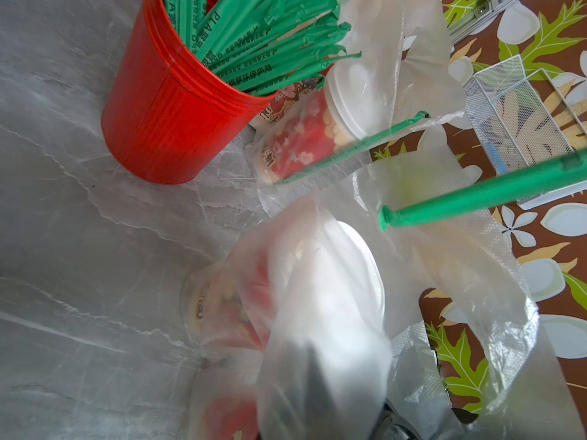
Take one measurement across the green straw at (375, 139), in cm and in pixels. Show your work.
True size ≈ 20.6 cm
Edges: (284, 184), (428, 114)
Size in the image = √((428 - 284)² + (184 - 114)²) = 160 px
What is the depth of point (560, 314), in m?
0.509
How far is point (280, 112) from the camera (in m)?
0.358
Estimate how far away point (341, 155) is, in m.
0.309
